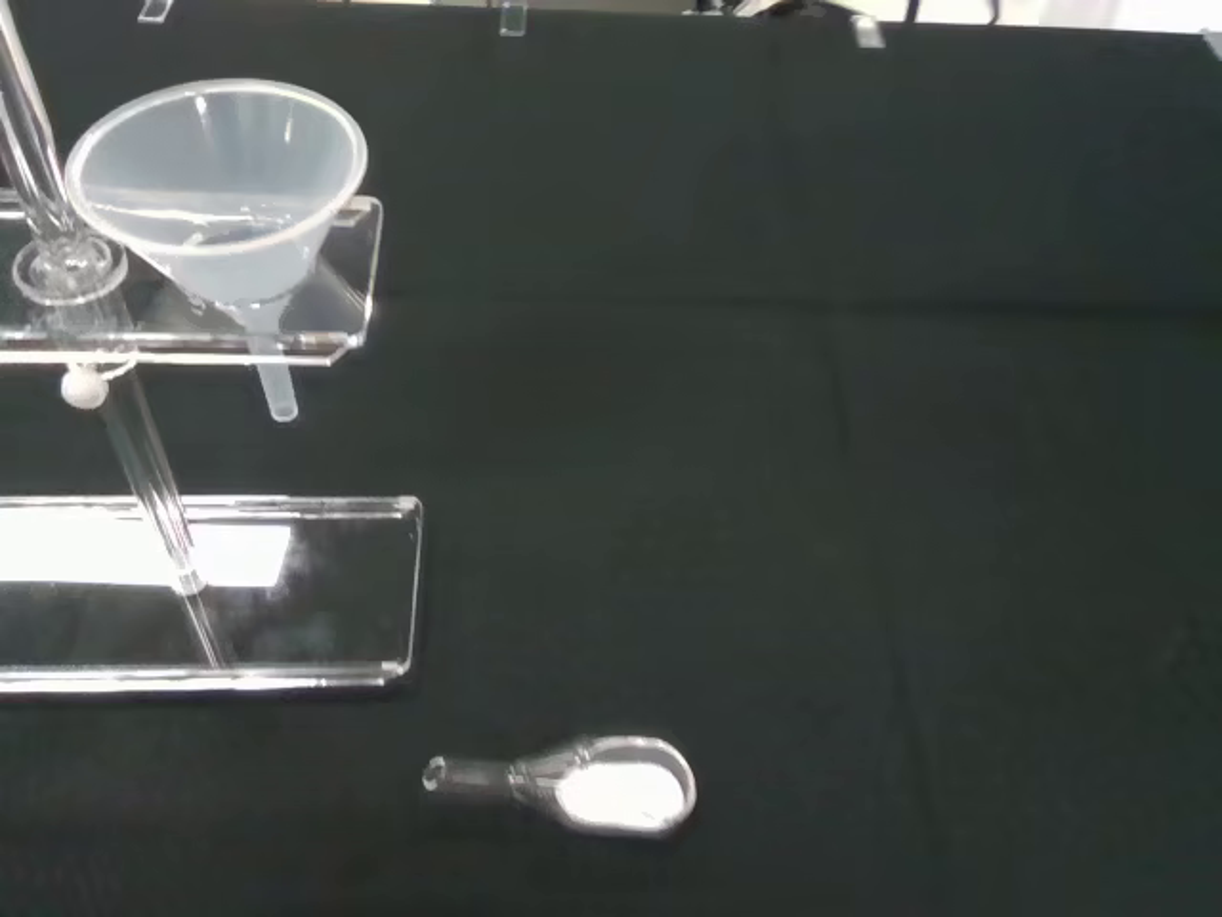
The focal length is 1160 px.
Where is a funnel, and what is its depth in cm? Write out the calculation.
Position in the image: (222, 180)
Edge pixels: (132, 101), (318, 248)
Apparent size = √((318 − 132)² + (248 − 101)²) = 237 px
Real size ≈ 7.8 cm
Depth = focal length × real size ÷ apparent size = 1160 × 7.8 ÷ 237 = 38.2 cm
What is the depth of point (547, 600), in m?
0.531
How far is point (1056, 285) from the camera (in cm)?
70.5
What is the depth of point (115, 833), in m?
0.449
